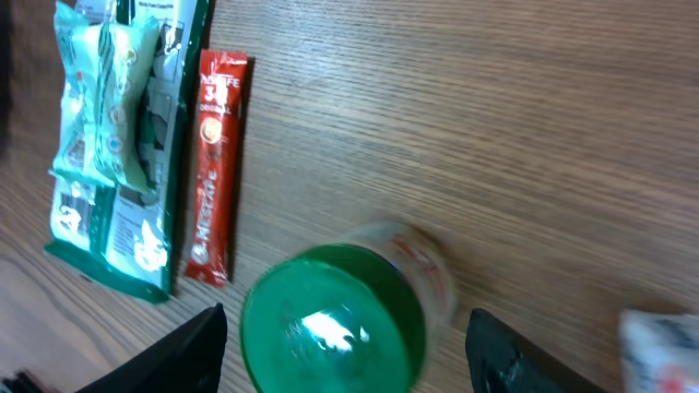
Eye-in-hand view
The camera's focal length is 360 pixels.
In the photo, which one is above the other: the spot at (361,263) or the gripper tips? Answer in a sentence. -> The spot at (361,263) appears above the gripper tips in the photo.
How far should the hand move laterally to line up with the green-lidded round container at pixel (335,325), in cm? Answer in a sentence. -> The lateral offset of the green-lidded round container from the gripper fingertips is 0.3 cm left.
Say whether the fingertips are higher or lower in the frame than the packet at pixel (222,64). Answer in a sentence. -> The fingertips are lower in the frame.
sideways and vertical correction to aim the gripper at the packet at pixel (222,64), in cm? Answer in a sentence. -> Lining up the fingers on the packet at pixel (222,64) means moving them 7.9 cm left and 5.4 cm up.
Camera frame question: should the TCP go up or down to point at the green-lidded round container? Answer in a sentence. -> To be aimed dead at the green-lidded round container, I should move in my camera view down.
